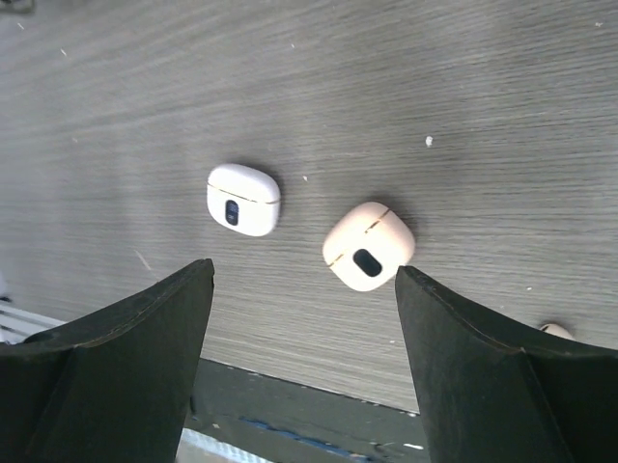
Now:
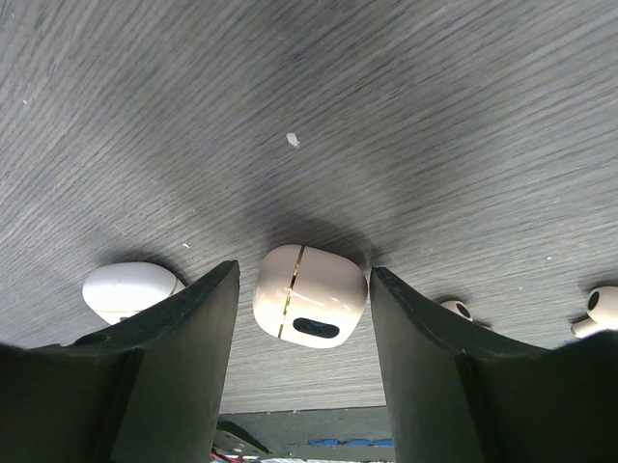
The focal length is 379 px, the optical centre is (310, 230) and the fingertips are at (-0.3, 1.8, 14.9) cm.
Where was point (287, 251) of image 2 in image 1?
[377, 206]
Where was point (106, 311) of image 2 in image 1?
[226, 191]
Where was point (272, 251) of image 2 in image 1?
[366, 203]
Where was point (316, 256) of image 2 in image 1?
[394, 220]
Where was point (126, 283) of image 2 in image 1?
[254, 178]
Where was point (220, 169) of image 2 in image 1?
[373, 138]
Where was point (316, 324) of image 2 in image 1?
[370, 259]
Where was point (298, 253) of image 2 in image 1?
[384, 211]
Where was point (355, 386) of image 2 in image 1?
[330, 361]
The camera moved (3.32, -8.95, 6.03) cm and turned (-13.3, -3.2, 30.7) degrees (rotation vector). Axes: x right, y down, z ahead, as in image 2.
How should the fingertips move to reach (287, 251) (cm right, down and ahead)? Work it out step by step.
In image 1: (377, 206)
Lens distortion: small
Corrected for the turn = (377, 206) rotated by (13.3, 3.2, -30.7) degrees = (355, 79)
Parallax in y = 79 - 251 = -172 px
Pixels from centre = 79 - 230 = -151 px
Depth = (focal length · move down - pixels from centre · move ahead) / parallax = (379 · (-8.95) - (-151) · 6.03) / (-172) = (-3392.05 - (-910.53)) / (-172) = -2481.52 / (-172) = 14.4 cm
Right of the camera = (x - centre x) · depth / focal length = (287 - 310) · 14.4 / 379 = -0.9 cm
Down from the camera = (y - centre y) · depth / focal length = (251 - 230) · 14.4 / 379 = 0.8 cm
From the fingertips = (right, down, depth) - fingertips = (-0.9, 0.8, 14.4) - (-0.3, 1.8, 14.9) = (-0.6, -1.0, -0.5) cm
Between the fingers? maybe
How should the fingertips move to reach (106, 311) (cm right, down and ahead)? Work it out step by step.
In image 1: (226, 191)
Lens distortion: small
Corrected for the turn = (226, 191) rotated by (13.3, 3.2, -30.7) degrees = (213, 149)
Parallax in y = 149 - 311 = -162 px
Pixels from centre = 149 - 230 = -81 px
Depth = (focal length · move down - pixels from centre · move ahead) / parallax = (379 · (-8.95) - (-81) · 6.03) / (-162) = (-3392.05 - (-488.43)) / (-162) = -2903.62 / (-162) = 17.9 cm
Right of the camera = (x - centre x) · depth / focal length = (106 - 310) · 17.9 / 379 = -9.6 cm
Down from the camera = (y - centre y) · depth / focal length = (311 - 230) · 17.9 / 379 = 3.8 cm
From the fingertips = (right, down, depth) - fingertips = (-9.6, 3.8, 17.9) - (-0.3, 1.8, 14.9) = (-9.3, 2.0, 3.0) cm
Between the fingers? no
